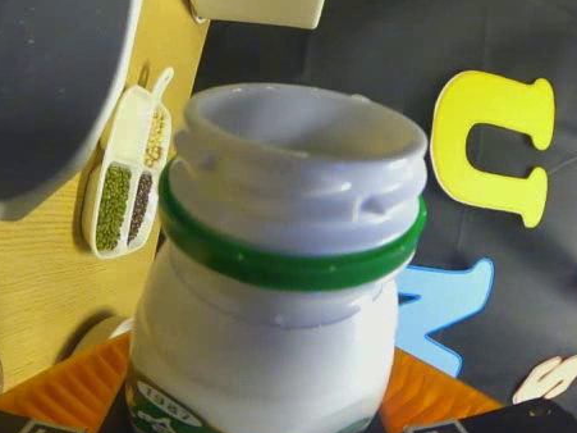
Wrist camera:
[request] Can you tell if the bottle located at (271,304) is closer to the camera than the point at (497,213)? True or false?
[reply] true
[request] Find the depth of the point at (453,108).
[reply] 75.3 centimeters or so.
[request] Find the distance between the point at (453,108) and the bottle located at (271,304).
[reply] Looks like 80.1 centimeters.
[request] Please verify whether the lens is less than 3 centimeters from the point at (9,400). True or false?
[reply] false
